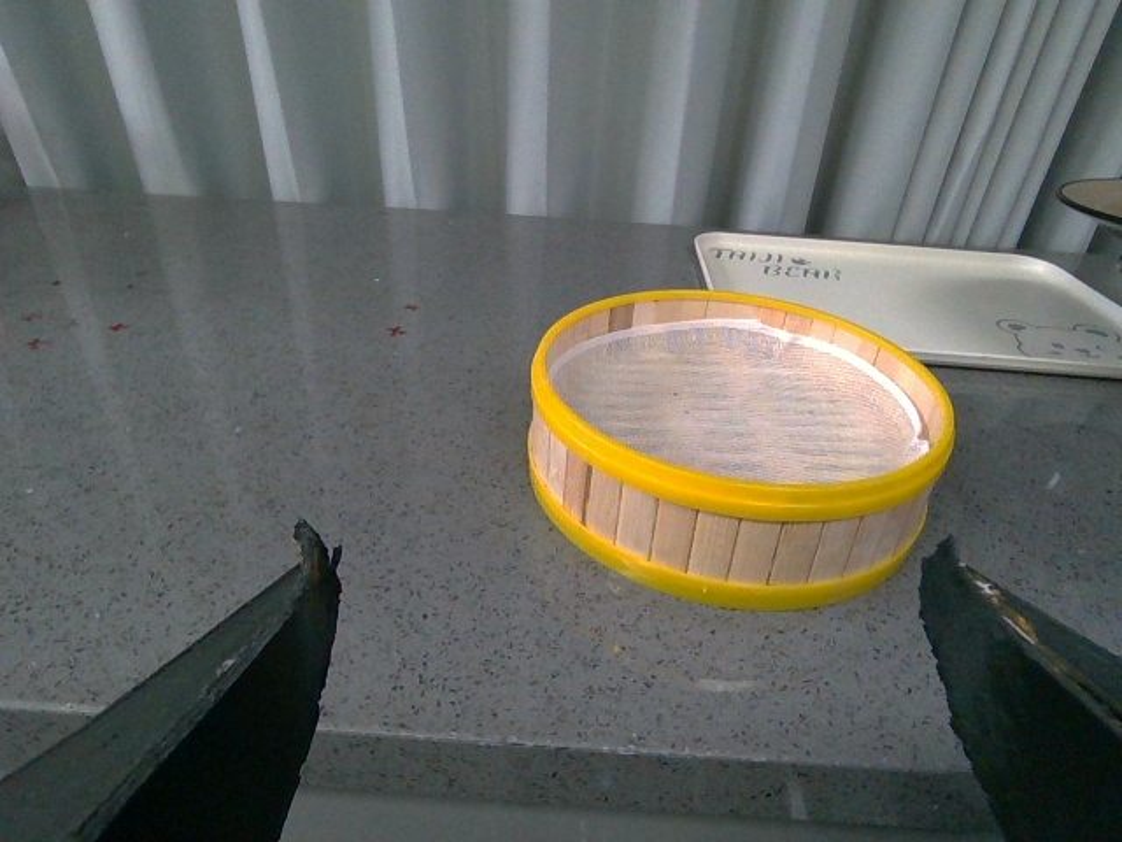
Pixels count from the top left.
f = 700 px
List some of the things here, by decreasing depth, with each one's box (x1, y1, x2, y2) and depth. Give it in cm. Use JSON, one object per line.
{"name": "white rectangular tray", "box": [694, 232, 1122, 379], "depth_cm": 68.6}
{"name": "round yellow wooden container", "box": [528, 291, 954, 610], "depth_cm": 30.1}

